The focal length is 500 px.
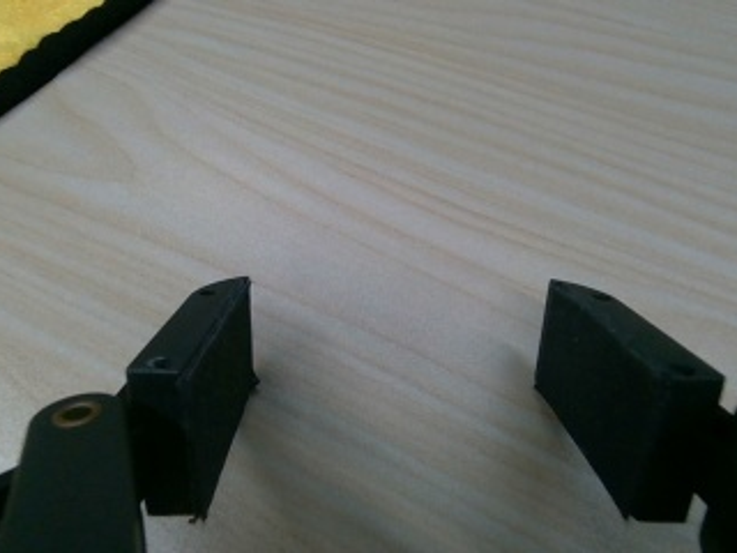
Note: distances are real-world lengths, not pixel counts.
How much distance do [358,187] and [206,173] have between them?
0.138 feet

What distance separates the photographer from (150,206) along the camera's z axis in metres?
0.129

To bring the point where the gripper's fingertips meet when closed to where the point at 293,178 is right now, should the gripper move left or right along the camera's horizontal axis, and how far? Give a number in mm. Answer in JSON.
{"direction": "left", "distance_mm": 24}

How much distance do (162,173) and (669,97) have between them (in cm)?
15.3

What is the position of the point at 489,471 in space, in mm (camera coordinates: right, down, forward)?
(24, 38, 99)

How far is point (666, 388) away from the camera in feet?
0.205

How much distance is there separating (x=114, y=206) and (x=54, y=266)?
0.021 meters

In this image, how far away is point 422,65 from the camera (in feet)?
0.533

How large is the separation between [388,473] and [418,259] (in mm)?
51

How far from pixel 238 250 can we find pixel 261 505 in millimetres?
59

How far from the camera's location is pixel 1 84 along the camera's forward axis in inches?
5.91

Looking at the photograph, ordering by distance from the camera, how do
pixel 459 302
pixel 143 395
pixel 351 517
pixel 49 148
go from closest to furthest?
pixel 143 395
pixel 351 517
pixel 459 302
pixel 49 148

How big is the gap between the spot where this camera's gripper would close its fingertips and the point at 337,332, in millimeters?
13

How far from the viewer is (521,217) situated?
13.2 centimetres

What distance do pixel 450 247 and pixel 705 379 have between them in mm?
70

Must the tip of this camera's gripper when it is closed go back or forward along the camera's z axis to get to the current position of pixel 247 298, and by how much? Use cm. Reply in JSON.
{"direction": "back", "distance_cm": 2.7}

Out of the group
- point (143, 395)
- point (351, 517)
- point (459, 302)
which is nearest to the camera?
point (143, 395)

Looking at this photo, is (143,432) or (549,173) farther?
(549,173)

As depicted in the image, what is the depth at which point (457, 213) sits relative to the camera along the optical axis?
0.432ft

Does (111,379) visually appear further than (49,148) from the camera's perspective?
No

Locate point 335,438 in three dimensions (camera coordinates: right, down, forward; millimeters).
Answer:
(-7, 33, 101)

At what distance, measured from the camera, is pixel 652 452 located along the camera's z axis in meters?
0.065

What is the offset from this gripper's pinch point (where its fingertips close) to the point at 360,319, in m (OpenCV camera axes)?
(-0.006, 0.003, 0.002)

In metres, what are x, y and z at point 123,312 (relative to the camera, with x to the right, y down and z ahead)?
(-0.057, 0.008, 0.113)

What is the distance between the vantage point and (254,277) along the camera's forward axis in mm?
120

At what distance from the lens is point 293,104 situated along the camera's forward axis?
151 millimetres

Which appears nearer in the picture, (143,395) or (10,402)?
(143,395)
